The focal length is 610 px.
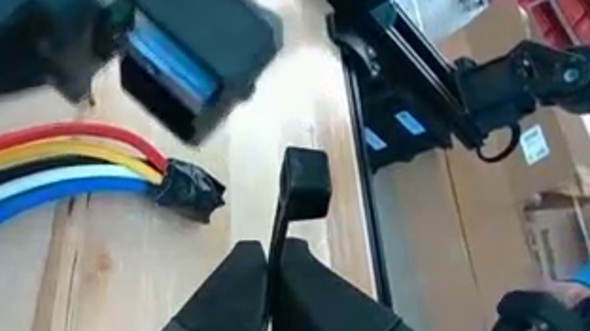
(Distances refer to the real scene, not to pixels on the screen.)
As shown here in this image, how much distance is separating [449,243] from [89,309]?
272.1cm

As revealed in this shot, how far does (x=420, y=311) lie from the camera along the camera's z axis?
8.799ft

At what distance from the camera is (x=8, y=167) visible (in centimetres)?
18.3

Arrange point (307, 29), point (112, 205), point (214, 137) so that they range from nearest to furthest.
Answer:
point (112, 205)
point (214, 137)
point (307, 29)

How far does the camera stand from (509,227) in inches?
109.63

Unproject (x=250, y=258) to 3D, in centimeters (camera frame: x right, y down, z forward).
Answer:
(-0.7, 1.4, 9.6)

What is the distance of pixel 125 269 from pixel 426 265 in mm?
2661

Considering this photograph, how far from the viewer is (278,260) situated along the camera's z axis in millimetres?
96

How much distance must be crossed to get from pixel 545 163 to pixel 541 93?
2.391 meters

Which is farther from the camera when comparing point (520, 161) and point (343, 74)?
point (520, 161)

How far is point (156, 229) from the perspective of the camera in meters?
0.241

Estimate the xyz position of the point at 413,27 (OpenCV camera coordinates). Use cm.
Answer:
(11.4, -13.8, 63.2)

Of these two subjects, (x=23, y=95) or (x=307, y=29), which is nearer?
(x=23, y=95)

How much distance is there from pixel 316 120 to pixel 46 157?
0.234 m

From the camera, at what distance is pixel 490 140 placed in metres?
0.720

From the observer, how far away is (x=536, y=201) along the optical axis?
111.30 inches

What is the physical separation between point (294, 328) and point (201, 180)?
18.0cm

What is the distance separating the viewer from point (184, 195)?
249 mm

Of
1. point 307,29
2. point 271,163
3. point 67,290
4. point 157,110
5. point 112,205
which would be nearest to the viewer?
point 157,110

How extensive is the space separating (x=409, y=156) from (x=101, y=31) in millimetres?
588

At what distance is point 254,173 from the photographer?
12.61 inches

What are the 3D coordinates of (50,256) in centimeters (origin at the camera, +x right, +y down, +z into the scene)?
(-8.1, 3.0, 19.2)
